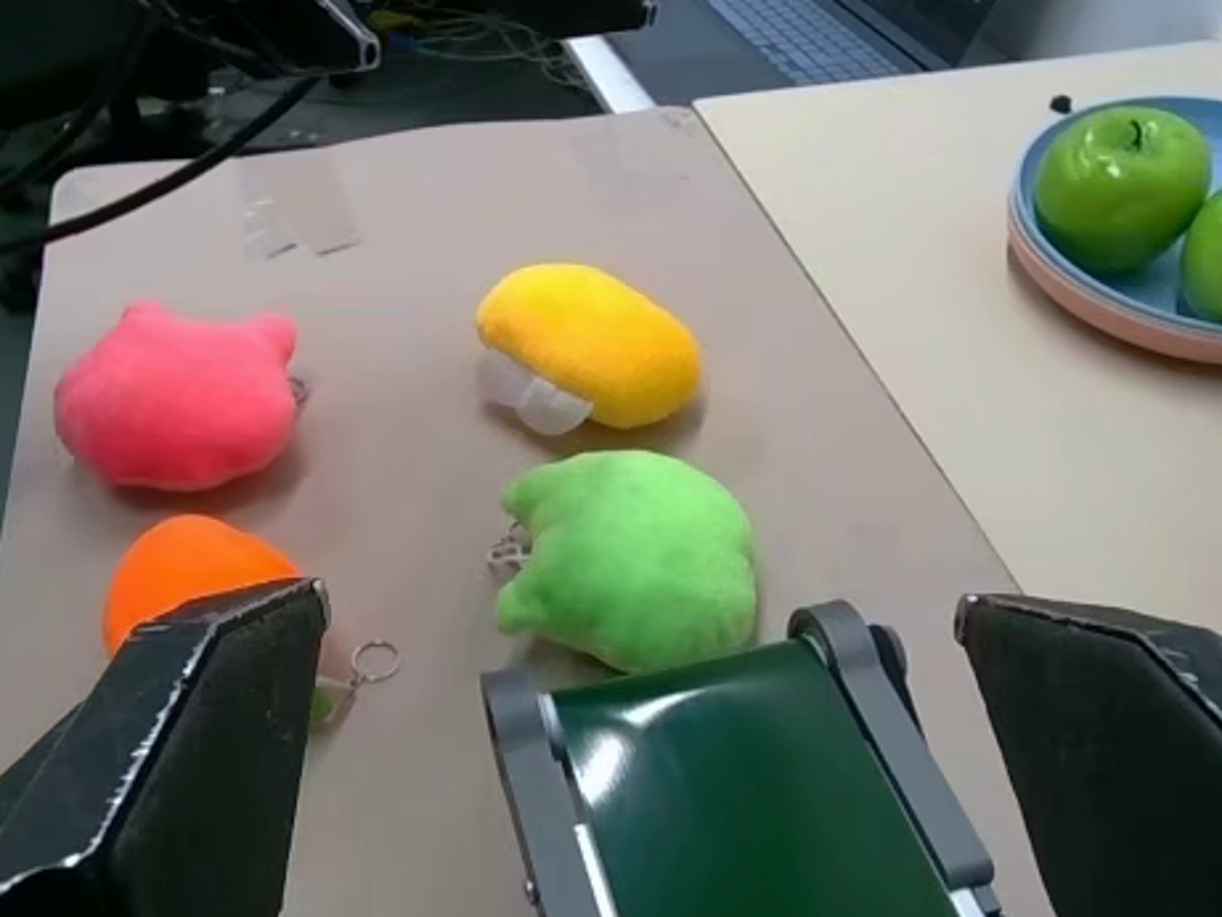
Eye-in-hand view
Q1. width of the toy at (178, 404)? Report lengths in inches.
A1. roughly 3.6 inches

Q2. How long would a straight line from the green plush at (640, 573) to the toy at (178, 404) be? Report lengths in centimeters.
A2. Close to 19.6 centimeters.

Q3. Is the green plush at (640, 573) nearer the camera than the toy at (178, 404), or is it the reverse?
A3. The green plush is the nearer one.

